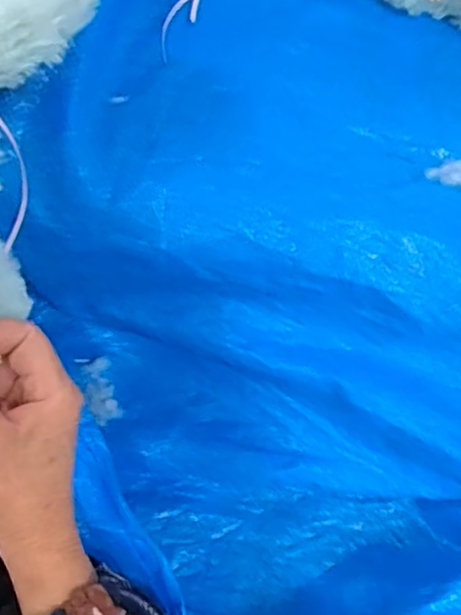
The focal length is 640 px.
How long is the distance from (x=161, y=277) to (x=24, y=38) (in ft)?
0.54

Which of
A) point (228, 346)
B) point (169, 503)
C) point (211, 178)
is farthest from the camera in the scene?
point (169, 503)

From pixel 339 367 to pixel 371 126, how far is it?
14.8 cm

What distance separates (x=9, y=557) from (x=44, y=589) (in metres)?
0.02

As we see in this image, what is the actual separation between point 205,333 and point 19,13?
0.22 m

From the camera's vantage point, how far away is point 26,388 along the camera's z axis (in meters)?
0.30

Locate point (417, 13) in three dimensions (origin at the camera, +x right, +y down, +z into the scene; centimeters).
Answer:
(11.9, -18.8, 43.9)

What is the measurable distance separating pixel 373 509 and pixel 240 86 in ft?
1.03

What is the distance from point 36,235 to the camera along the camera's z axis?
1.286 ft

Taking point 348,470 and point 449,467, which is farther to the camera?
point 348,470

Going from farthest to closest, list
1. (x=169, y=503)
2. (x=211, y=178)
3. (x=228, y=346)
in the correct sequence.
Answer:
(x=169, y=503) → (x=228, y=346) → (x=211, y=178)

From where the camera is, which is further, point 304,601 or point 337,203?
point 304,601

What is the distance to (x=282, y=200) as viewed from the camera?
0.38 m

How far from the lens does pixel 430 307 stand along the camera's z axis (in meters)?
0.37

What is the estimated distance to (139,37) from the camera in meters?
0.40

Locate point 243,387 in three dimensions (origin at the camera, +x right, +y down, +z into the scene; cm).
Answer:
(0.9, 5.9, 45.8)

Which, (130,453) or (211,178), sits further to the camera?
(130,453)

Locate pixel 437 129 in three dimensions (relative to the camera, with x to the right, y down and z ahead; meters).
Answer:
(0.124, -0.106, 0.407)

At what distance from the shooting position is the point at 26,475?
27.8 cm

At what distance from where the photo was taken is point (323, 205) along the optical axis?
0.38 meters

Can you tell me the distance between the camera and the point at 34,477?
0.28m

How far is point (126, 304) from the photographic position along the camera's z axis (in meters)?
0.45

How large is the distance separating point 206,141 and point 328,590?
313mm
